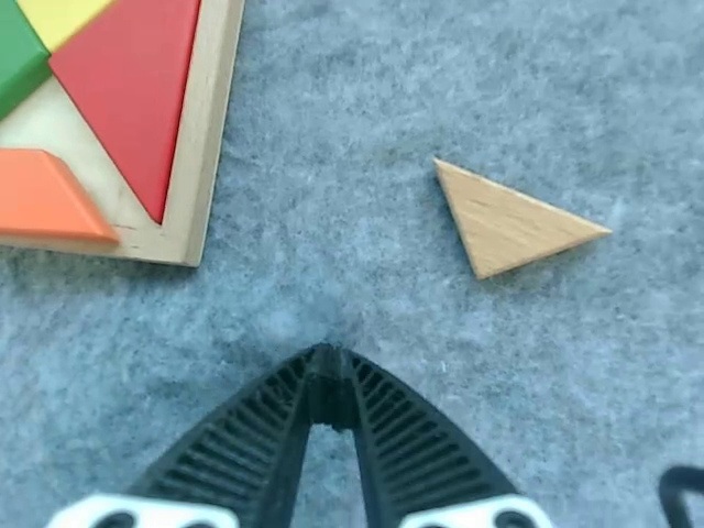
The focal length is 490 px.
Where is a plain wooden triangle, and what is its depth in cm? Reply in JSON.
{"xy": [509, 219], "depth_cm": 12.4}
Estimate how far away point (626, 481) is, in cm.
12.1
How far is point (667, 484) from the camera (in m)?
0.120
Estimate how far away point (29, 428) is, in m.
0.145
